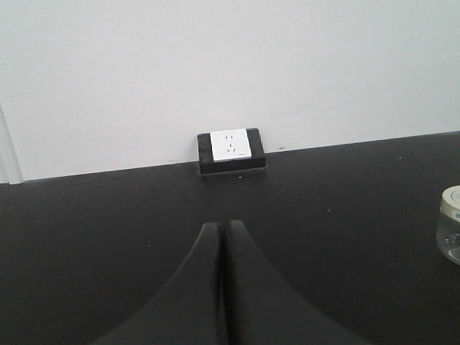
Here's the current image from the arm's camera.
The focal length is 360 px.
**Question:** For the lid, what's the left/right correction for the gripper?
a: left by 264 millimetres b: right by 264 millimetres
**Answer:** b

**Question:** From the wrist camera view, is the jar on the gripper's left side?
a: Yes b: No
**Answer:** b

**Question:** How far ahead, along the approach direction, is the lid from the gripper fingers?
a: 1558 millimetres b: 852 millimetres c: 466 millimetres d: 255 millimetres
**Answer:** d

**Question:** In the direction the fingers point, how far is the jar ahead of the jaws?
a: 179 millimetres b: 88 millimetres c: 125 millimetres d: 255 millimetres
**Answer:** d

